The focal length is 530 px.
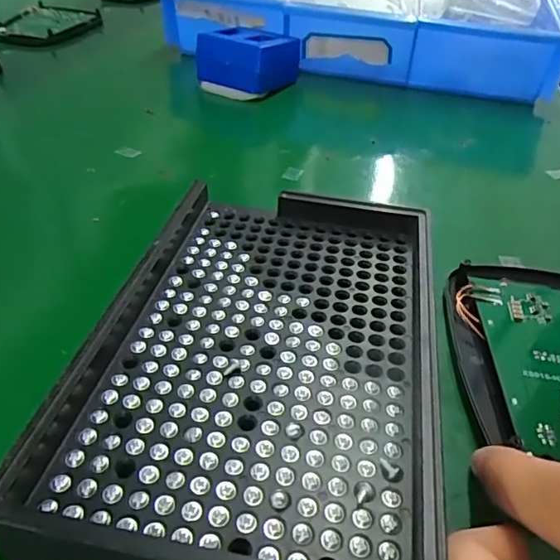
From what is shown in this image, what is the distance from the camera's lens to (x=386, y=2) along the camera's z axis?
0.376 m

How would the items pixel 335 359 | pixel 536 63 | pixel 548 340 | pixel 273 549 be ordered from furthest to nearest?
pixel 536 63, pixel 548 340, pixel 335 359, pixel 273 549

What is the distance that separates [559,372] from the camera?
15.8 cm

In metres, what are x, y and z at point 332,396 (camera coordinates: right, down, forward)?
(0.014, 0.030, 0.139)

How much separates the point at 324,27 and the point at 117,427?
12.17 inches

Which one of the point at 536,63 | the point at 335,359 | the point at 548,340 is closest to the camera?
the point at 335,359

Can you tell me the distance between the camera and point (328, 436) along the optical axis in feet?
0.425

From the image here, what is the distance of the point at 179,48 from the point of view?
0.397 m

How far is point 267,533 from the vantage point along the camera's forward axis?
11.1 cm

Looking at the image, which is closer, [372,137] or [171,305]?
[171,305]

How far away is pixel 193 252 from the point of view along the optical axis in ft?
0.609

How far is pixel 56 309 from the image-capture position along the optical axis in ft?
2.256

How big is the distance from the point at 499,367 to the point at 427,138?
0.839ft

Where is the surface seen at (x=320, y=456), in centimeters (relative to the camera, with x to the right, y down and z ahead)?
(1.0, 4.1, 12.5)

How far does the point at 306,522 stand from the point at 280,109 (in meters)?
0.300

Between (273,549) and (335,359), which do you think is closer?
(273,549)

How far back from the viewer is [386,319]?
0.531 feet

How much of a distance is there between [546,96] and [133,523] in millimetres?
352

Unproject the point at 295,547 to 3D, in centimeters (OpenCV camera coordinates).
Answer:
(0.3, 5.5, 10.9)

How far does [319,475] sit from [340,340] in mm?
43

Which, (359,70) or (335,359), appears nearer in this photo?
(335,359)

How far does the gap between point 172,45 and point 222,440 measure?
35.3cm

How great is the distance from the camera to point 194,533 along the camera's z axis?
0.110 meters
